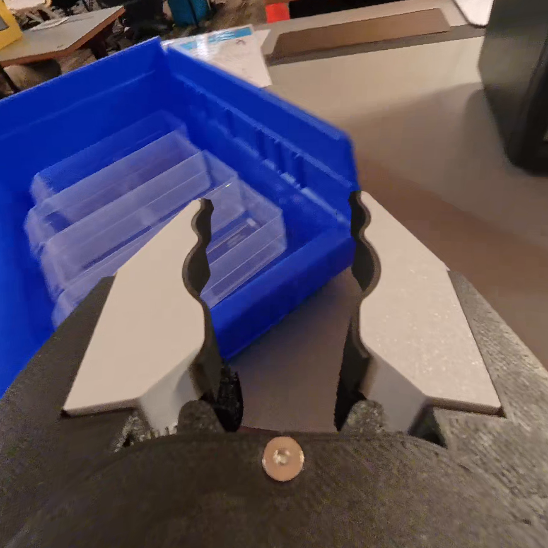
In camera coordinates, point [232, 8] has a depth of 359.6 cm.
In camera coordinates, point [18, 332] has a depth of 21.8 cm.
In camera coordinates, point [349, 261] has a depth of 20.3 cm.
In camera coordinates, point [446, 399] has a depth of 6.5 cm.
